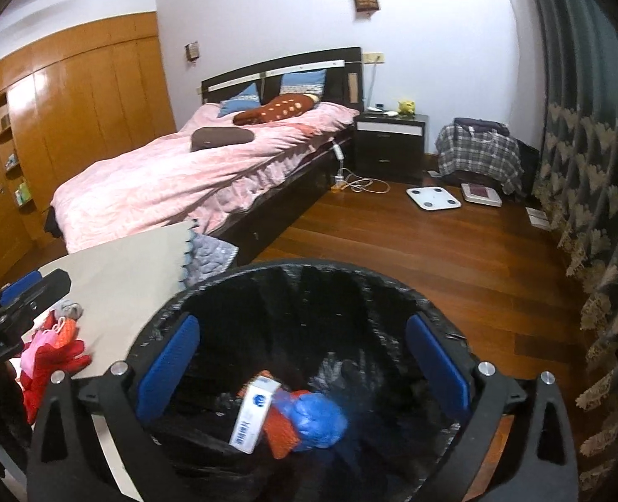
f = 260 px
Q1. Next: the spot at (508, 170) or the spot at (236, 348), which is closer to the camera?
A1. the spot at (236, 348)

Q2. Estimate how far the spot at (236, 348) lies from the spot at (107, 224) in the physical scene. No need to be exact.
A2. 0.6 m

Q3. How much more distant than the spot at (107, 224) is the spot at (273, 228)? No need to be exact.
A3. 0.6 m

Q4. Is the spot at (366, 217) more than 3 m from where the picture was taken?
A4. no

Q5. the camera and the spot at (477, 265) less than 1.7 m apart?
A5. yes

Q6. What is the depth value of the spot at (281, 160)? No need to be exact.
A6. 1.2 m

